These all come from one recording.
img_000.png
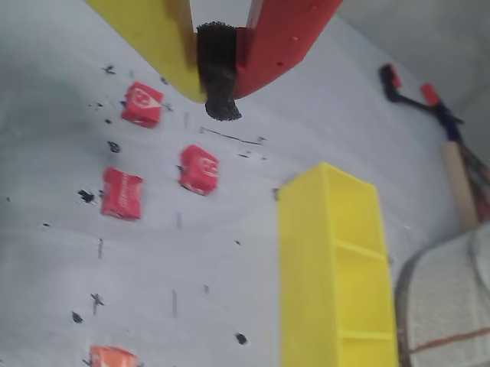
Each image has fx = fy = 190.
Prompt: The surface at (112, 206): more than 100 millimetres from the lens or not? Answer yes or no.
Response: Yes.

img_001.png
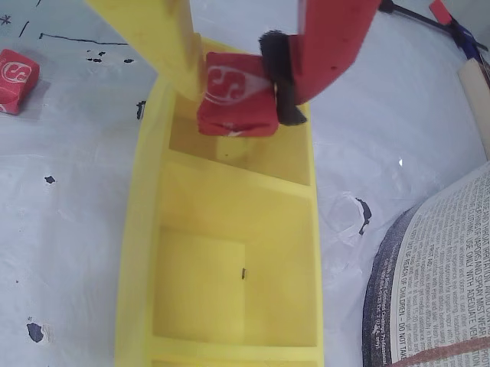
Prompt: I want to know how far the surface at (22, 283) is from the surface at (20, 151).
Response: 96 millimetres.

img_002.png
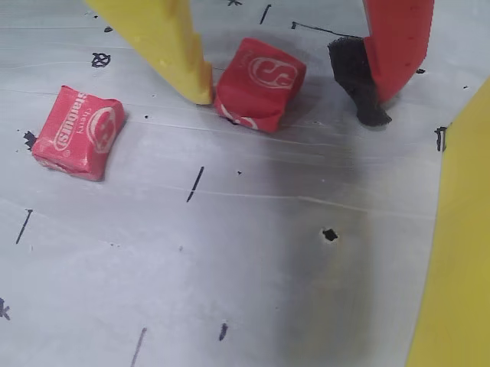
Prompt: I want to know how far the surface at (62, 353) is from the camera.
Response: 97 millimetres.

